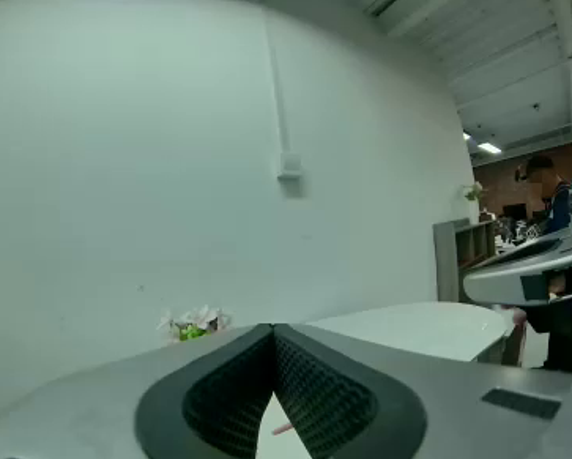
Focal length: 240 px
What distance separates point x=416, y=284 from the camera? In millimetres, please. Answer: 1236
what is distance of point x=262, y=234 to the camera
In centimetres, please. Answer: 79.6
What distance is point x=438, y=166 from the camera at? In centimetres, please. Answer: 146.3
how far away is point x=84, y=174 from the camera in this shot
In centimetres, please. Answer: 52.5
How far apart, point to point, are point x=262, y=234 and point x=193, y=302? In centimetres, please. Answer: 31.0
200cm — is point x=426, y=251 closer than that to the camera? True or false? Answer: True.
